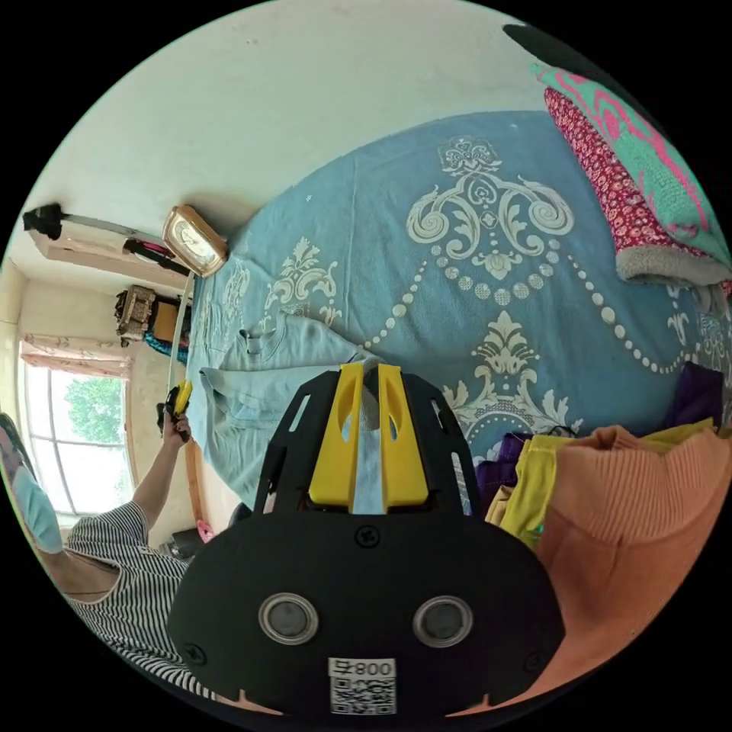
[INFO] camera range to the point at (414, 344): 0.299 metres
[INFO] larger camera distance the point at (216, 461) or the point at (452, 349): the point at (216, 461)
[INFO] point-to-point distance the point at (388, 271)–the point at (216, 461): 0.749 metres
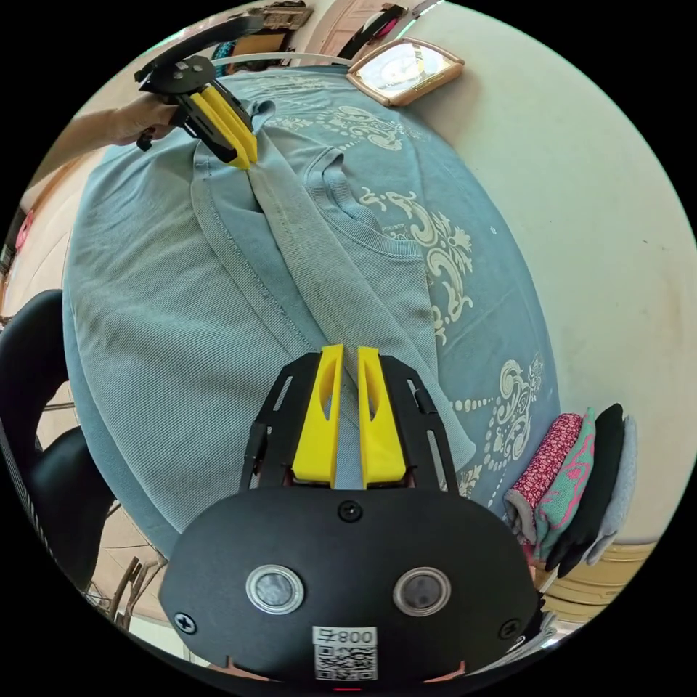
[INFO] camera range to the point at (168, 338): 0.144 metres
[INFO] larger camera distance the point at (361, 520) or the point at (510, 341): the point at (510, 341)
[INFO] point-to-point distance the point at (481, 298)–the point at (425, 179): 0.312 metres
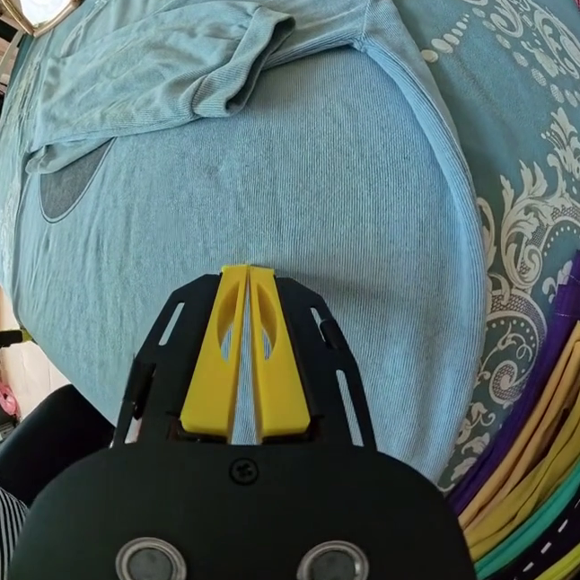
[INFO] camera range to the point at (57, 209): 0.288 metres
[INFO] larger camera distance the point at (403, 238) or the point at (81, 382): the point at (81, 382)
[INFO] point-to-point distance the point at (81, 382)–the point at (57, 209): 0.294 metres
